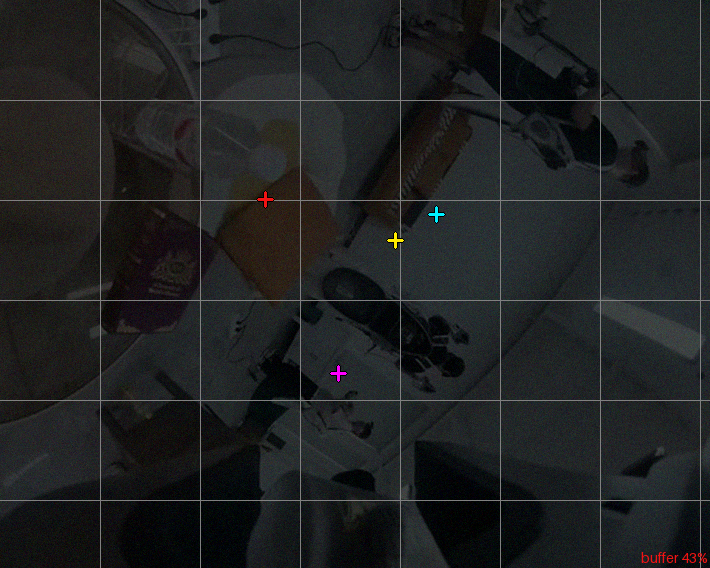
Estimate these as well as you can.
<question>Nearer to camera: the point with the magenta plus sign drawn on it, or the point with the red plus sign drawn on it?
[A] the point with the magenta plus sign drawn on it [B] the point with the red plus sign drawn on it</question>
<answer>[B] the point with the red plus sign drawn on it</answer>
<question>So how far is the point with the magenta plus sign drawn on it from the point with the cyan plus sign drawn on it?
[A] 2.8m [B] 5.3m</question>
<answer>[A] 2.8m</answer>
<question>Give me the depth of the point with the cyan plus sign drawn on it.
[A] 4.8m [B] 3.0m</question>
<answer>[B] 3.0m</answer>
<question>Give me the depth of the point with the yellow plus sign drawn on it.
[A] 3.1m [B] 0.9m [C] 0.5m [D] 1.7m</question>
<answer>[A] 3.1m</answer>
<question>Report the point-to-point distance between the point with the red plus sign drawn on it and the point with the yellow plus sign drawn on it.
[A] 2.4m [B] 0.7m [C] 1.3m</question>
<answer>[A] 2.4m</answer>
